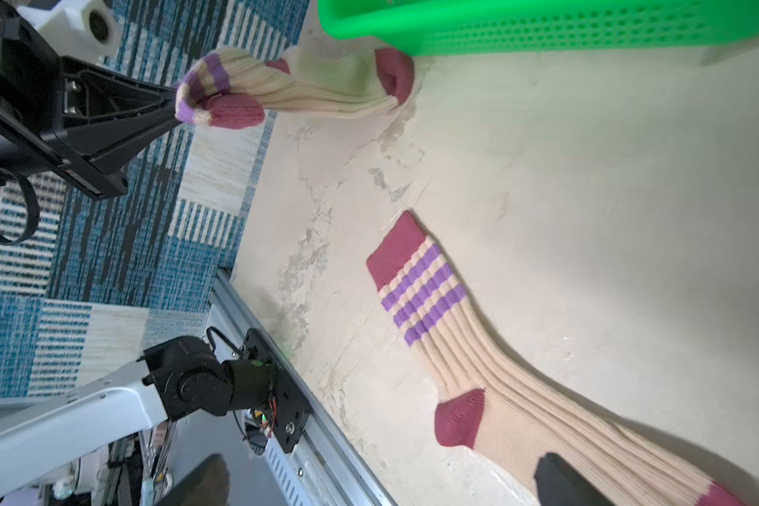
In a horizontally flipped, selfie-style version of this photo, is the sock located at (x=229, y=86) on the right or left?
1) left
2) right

2

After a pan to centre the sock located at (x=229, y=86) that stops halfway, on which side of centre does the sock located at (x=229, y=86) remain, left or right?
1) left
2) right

1

